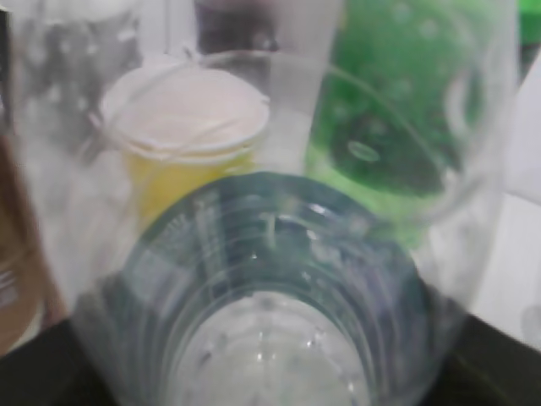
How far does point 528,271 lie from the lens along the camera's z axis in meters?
0.221

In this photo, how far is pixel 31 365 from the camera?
0.213 feet

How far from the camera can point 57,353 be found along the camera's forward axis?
0.223 ft

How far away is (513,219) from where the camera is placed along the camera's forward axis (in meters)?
0.256

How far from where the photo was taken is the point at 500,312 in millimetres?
198

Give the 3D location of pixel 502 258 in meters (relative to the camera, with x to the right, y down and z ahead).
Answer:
(0.125, 0.038, 0.228)

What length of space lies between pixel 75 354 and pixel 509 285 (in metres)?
0.211

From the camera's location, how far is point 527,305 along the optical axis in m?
0.203

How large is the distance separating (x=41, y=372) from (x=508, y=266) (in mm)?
227

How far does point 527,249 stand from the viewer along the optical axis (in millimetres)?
234

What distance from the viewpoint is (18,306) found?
0.496ft

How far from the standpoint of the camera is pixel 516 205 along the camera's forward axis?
0.269 meters

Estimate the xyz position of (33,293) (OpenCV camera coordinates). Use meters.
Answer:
(-0.095, 0.042, 0.166)

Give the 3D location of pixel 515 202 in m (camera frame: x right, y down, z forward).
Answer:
(0.157, 0.010, 0.271)
